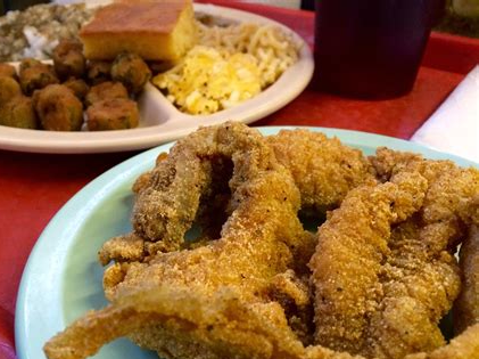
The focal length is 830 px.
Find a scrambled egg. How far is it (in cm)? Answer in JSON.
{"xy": [211, 80], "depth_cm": 59.1}
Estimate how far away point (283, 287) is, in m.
0.36
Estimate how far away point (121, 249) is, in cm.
39.0
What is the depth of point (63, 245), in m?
0.41
